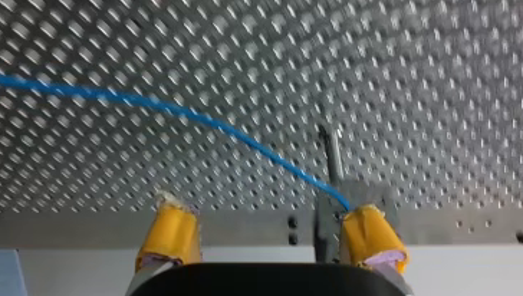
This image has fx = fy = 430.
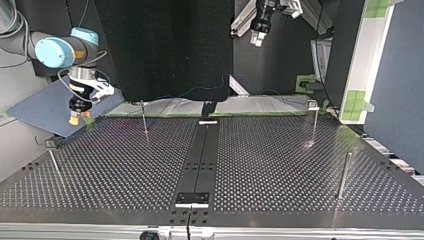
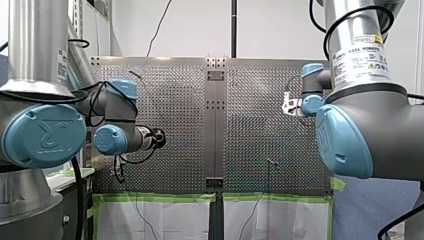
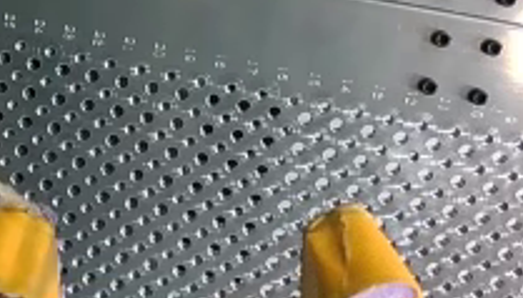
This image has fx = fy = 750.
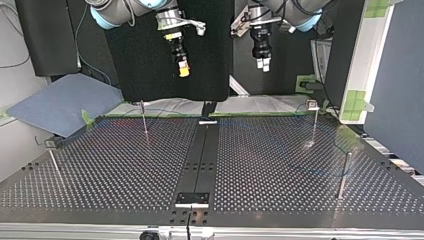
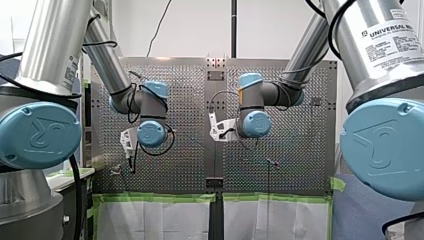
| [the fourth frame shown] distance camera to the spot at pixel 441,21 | 46.7 cm |
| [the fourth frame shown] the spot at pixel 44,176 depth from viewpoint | 49.5 cm |
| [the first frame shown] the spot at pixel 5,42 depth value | 31.3 cm |
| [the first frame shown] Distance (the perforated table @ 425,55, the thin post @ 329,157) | 10.2 cm |
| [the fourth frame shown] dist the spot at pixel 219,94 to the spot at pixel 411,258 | 16.4 cm |
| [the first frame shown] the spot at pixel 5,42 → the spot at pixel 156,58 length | 10.8 cm |
